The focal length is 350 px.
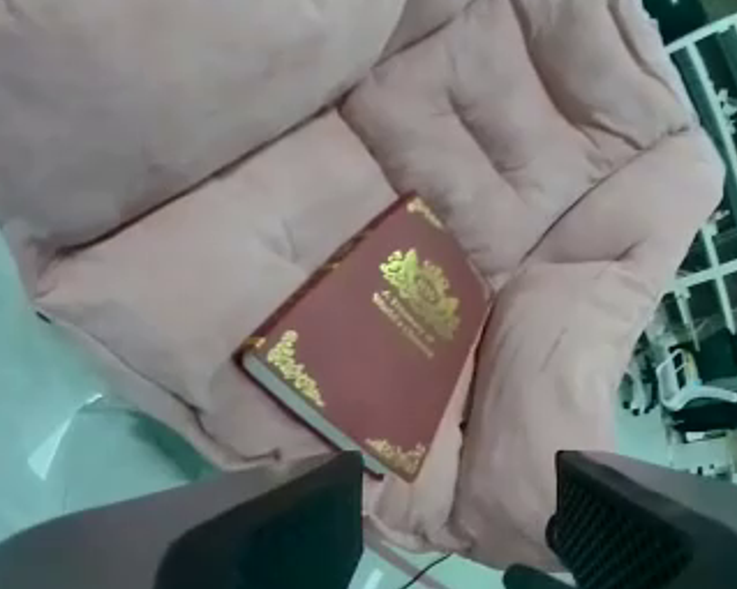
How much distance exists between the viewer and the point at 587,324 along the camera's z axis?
35.5cm

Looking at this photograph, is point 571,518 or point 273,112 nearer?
point 571,518

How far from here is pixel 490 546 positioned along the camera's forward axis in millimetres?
289

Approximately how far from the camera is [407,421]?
0.283 meters

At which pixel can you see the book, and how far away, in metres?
[370, 336], 0.291 metres

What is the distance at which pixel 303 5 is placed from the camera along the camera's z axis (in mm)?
201

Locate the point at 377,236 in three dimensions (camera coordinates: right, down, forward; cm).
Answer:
(0.8, -5.5, 33.2)

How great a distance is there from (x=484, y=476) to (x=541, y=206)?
0.373 meters

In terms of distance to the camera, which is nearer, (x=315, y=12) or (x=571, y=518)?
(x=571, y=518)

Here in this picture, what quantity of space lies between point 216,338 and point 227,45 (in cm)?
18.5

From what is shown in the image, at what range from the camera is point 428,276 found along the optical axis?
1.159 feet

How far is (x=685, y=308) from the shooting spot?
2359 millimetres

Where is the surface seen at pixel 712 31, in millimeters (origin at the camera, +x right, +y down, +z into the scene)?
(2251, -1875, 1278)

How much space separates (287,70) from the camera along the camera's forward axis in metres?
0.224

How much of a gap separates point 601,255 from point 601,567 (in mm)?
471

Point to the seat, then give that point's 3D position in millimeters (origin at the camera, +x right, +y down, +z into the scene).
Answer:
[174, 79], at (-104, -106, 158)

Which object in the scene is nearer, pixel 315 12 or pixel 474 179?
pixel 315 12

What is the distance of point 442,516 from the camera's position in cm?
31.9

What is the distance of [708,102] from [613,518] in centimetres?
318.4
